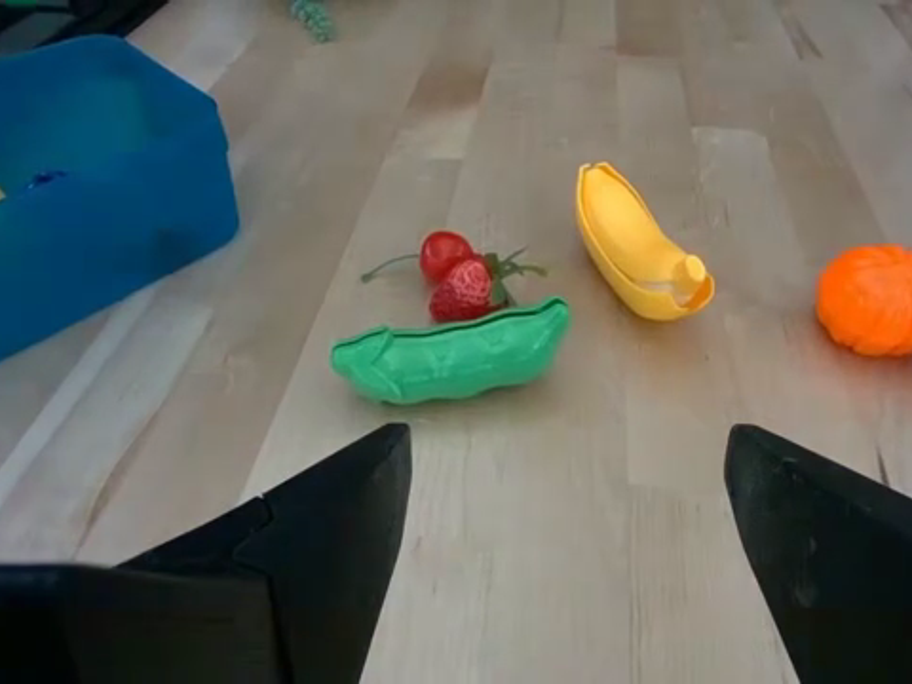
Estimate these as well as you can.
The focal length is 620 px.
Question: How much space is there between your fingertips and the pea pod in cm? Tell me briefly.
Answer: Estimated at 12.5 cm.

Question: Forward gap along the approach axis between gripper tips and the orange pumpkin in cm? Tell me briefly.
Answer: That'd be 14.2 cm.

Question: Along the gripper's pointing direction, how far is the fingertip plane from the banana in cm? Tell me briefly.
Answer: Still 15.0 cm.

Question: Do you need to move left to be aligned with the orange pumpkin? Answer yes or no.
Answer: No.

